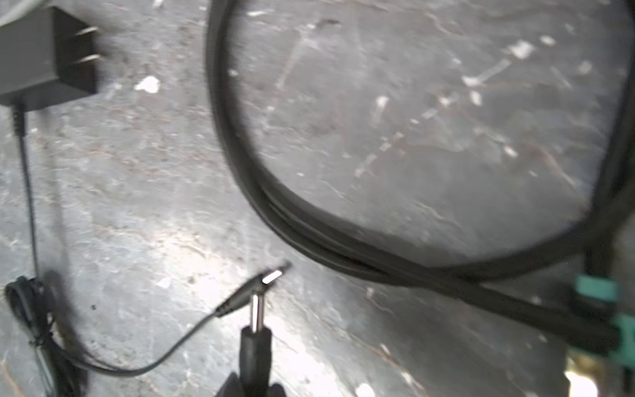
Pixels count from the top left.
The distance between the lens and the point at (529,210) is 13.9 centimeters.
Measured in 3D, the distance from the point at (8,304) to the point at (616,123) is 25.4 centimeters.
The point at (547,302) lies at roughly 13.7 centimeters from the camera.
